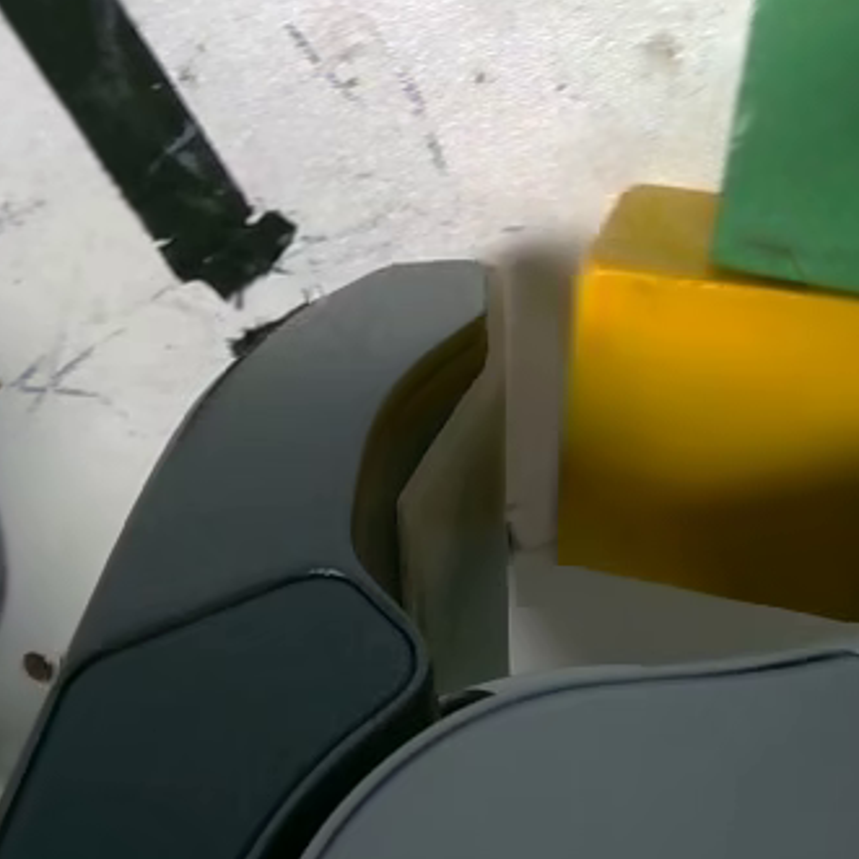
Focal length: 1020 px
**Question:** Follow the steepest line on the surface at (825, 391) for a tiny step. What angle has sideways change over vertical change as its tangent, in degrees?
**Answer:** 89

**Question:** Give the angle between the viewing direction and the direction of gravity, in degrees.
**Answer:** 32

